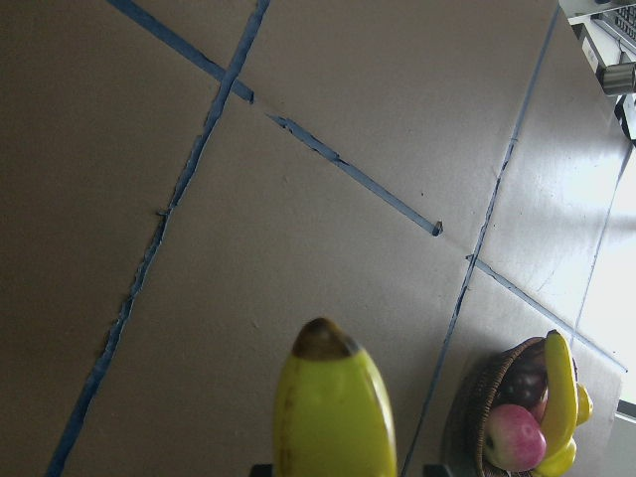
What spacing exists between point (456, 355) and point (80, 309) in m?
0.46

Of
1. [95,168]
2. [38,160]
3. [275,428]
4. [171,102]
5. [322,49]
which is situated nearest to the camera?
[275,428]

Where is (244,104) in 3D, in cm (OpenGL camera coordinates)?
(-5.6, 10.4, -35.4)

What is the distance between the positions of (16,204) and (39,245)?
0.089 ft

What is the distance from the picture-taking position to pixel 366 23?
1.392 ft

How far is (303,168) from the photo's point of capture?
1.305ft

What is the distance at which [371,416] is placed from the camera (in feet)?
0.43

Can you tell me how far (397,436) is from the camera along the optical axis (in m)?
0.53

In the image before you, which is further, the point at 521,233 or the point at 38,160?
the point at 521,233

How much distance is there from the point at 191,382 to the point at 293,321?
0.10 m

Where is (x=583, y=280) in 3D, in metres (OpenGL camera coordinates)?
(0.487, -0.073, -0.847)

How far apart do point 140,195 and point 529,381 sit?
556 millimetres

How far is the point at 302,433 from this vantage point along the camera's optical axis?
0.14 metres

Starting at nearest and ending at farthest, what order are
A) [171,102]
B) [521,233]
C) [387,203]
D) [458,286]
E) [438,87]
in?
[171,102] < [387,203] < [438,87] < [458,286] < [521,233]

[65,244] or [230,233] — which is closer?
[65,244]

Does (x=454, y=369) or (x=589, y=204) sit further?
(x=589, y=204)

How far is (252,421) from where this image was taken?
0.40m

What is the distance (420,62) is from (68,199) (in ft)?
1.19

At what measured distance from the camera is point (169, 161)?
322 mm

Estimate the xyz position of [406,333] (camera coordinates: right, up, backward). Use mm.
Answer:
(99, -104, -520)

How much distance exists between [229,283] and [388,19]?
0.29 metres

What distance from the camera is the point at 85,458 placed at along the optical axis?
12.14 inches

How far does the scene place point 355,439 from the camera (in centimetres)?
13.1
